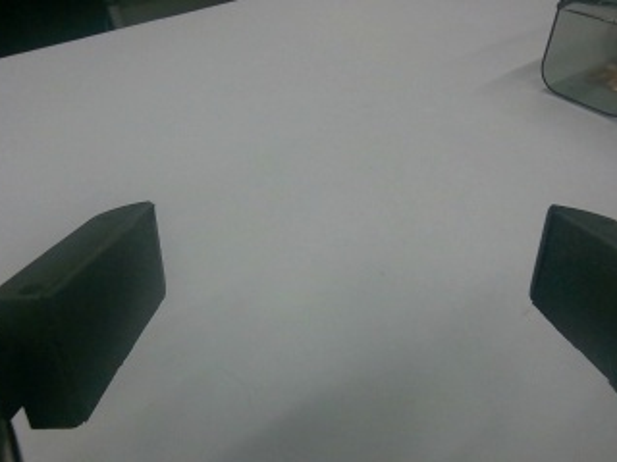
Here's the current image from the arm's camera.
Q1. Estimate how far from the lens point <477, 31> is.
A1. Approx. 12.6in.

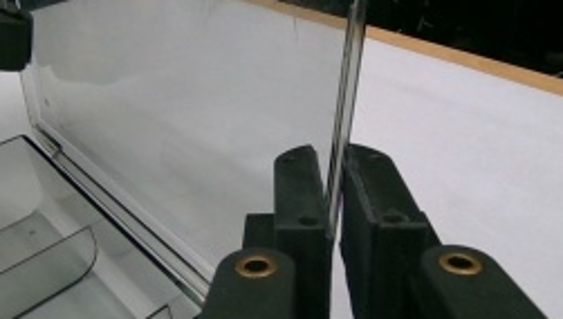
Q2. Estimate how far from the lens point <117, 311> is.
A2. Approx. 7.8in.

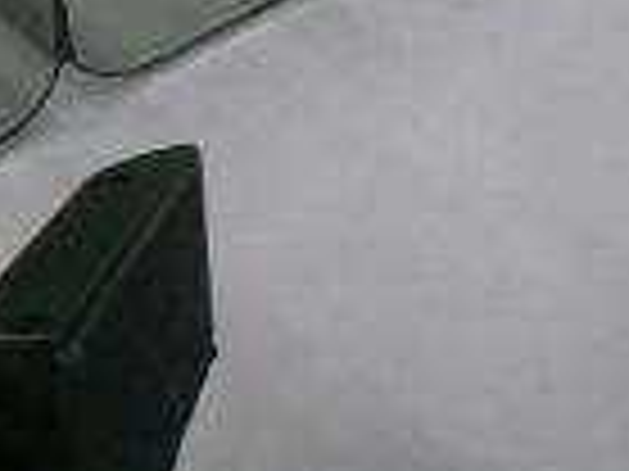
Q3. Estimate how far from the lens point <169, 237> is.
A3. Approx. 3.3in.

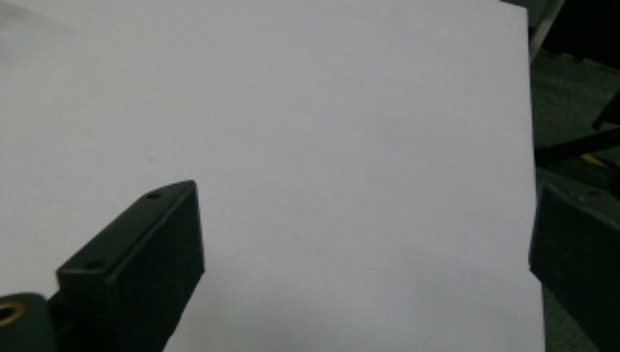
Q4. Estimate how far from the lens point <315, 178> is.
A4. Approx. 6.7in.

